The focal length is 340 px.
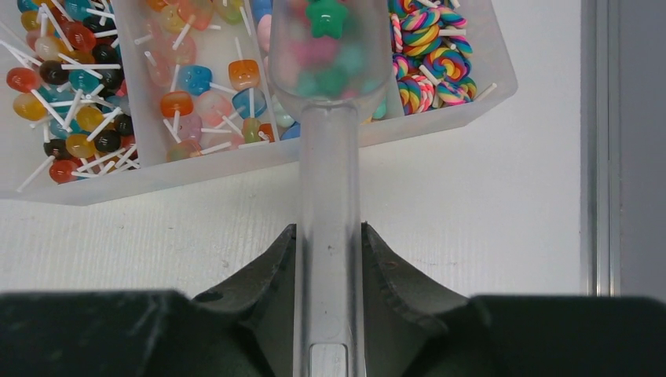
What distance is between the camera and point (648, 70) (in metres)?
0.276

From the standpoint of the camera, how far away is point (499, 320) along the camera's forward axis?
0.106ft

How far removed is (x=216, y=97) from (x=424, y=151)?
6.00 inches

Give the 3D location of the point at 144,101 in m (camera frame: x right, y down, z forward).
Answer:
(-0.111, -0.053, 0.198)

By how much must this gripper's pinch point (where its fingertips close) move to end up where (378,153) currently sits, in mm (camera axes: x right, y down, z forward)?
(33, -45, 97)

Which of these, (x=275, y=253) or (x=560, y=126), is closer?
(x=275, y=253)

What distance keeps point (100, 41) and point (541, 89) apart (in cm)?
31.6

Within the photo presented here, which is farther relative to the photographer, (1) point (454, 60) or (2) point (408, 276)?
(1) point (454, 60)

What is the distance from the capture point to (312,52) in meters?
0.144

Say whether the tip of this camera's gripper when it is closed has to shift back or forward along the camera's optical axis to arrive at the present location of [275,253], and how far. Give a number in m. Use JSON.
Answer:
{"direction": "back", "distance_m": 0.042}

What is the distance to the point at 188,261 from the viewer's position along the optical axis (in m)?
0.228

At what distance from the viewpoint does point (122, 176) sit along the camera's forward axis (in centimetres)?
18.1

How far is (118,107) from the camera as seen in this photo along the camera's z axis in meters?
0.198

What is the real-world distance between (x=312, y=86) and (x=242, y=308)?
106 millimetres

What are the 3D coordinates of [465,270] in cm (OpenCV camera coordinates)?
(9.4, 5.6, 24.1)

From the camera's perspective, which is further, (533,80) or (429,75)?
(533,80)

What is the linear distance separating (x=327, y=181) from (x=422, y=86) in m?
0.128

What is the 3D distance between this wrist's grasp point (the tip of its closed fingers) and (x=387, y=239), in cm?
10.0

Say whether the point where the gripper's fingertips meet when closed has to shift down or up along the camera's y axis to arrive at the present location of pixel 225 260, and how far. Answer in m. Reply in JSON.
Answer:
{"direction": "down", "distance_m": 0.029}

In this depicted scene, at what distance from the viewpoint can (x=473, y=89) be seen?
0.232 metres

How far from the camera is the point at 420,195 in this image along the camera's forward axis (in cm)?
24.6

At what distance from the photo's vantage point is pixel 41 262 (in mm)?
221

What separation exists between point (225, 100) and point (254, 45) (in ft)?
0.136

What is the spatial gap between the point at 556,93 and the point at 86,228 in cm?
35.7

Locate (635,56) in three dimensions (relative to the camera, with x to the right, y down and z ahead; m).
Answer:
(0.254, -0.114, 0.283)

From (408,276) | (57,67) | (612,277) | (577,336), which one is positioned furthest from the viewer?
(612,277)

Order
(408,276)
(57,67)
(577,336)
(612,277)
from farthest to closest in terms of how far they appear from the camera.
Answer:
(612,277)
(57,67)
(408,276)
(577,336)
